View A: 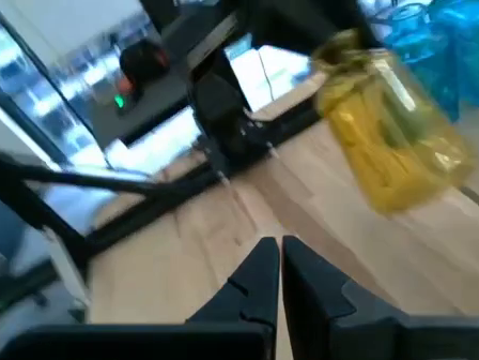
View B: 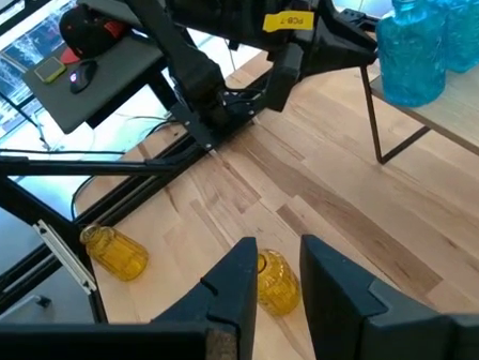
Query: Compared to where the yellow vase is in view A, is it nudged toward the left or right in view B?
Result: Left.
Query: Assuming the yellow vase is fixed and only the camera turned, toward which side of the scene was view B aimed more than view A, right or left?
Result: Right.
